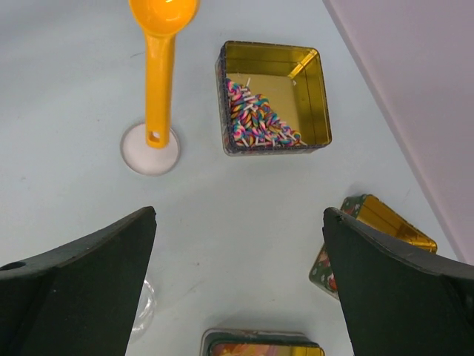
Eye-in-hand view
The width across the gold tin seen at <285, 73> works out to 179 millimeters.
